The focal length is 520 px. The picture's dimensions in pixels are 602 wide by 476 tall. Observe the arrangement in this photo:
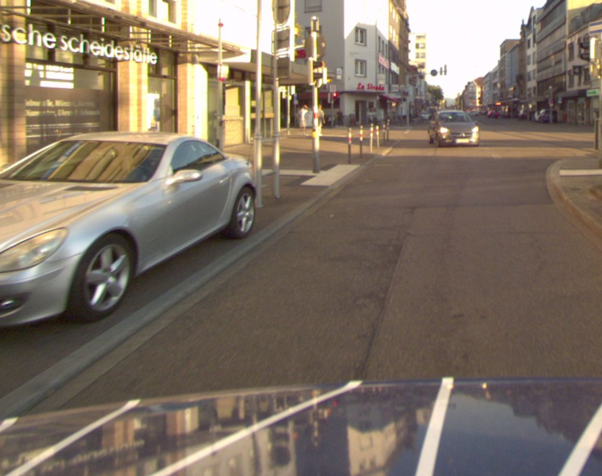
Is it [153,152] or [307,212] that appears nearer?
[153,152]

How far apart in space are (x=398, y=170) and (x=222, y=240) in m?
8.42

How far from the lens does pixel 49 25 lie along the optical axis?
404 inches

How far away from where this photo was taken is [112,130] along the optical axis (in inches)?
530

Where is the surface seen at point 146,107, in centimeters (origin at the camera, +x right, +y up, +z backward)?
(-374, 336, -1447)

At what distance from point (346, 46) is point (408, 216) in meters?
42.1

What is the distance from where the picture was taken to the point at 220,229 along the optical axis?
6.35 m

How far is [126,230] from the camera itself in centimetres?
484

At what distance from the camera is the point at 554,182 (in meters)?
10.0

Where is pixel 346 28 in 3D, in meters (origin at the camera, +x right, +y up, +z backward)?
(3.90, 18.88, -46.34)

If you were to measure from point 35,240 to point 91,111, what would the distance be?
9245mm

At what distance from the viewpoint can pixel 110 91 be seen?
13.2 meters

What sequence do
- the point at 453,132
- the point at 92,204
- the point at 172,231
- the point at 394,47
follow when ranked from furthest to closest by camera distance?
the point at 394,47
the point at 453,132
the point at 172,231
the point at 92,204

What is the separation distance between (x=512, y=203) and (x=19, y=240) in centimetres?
678

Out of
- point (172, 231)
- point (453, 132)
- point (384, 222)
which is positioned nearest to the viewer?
point (172, 231)

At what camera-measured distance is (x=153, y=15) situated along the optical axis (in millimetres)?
14685

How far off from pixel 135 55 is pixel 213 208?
8800mm

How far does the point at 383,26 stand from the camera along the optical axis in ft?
177

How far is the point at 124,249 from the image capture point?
4.76m

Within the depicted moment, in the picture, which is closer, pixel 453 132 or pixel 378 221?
pixel 378 221

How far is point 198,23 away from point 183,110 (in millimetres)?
2625

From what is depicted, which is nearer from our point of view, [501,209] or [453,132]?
[501,209]

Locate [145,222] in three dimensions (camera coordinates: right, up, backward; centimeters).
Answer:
(-123, 18, -506)
